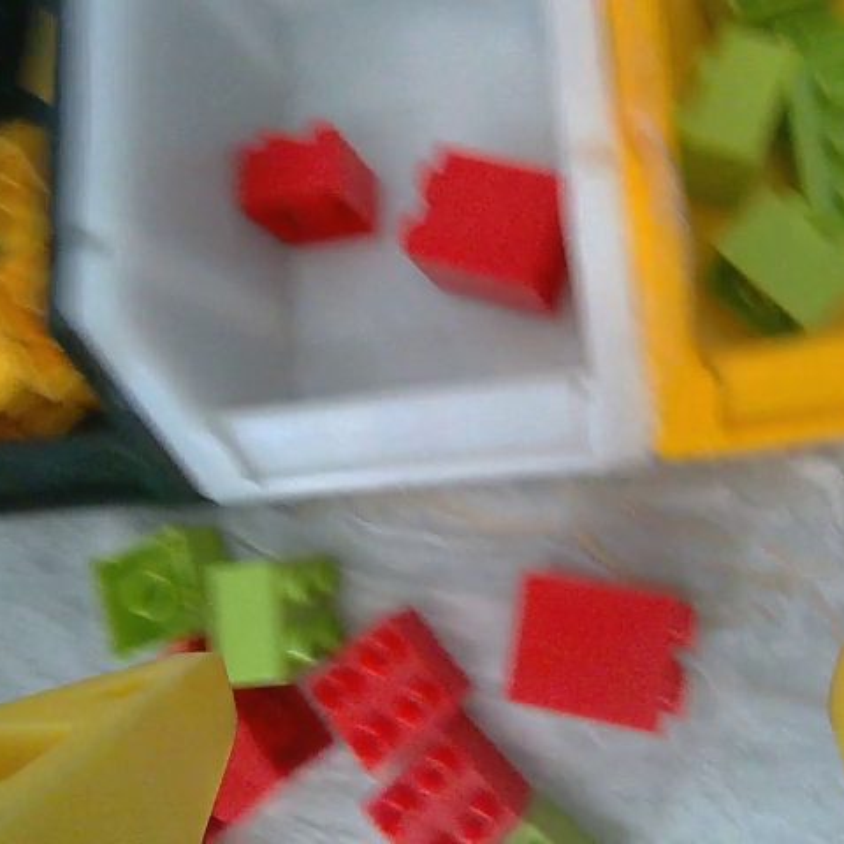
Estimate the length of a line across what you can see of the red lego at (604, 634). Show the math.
Real size: about 3.1 cm
Edges: (589, 715), (614, 586)
Size in the image = sqrt((614 - 589)^2 + (715 - 586)^2) = 131 px
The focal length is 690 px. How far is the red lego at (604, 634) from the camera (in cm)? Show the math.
Depth = focal length * real size / size in the image = 690 * 3.1 / 131 = 16.3 cm
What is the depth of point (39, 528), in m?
0.236
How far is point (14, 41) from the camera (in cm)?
23.8
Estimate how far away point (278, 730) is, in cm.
18.8
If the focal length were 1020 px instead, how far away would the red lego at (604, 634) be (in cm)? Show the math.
Depth = focal length * real size / size in the image = 1020 * 3.1 / 131 = 24.1 cm
